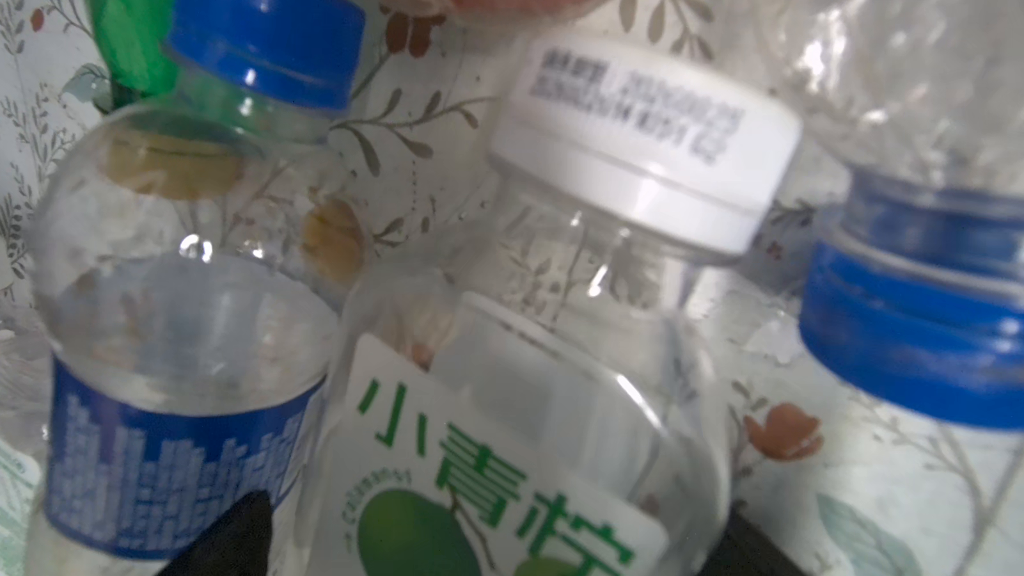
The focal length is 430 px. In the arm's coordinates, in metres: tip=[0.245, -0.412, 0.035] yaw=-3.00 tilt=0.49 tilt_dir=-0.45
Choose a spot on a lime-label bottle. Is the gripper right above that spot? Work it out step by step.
Lime-label bottle: at (524, 468)
Where the gripper would land: (475, 510)
Offset right in the picture ~ 0.018 m
Offset up in the picture ~ 0.030 m
Picture right, in the arm's axes = (cos(yaw), sin(yaw)) = (cos(-3.00), sin(-3.00)) = (-0.990, -0.141)
Picture up, in the arm's axes = (-sin(yaw), cos(yaw)) = (0.141, -0.990)
Move = offset right * picture right + offset up * picture up = 0.018 * (-0.990, -0.141) + 0.030 * (0.141, -0.990) = (-0.014, -0.032) m
Goal = tip + move = (0.245, -0.412) + (-0.014, -0.032) = (0.231, -0.444) m
Distance to move = sqrt((-0.014)**2 + (-0.032)**2) = 0.035 m
Lined up (within 0.02 m)? 0.035 >= 0.02, so no
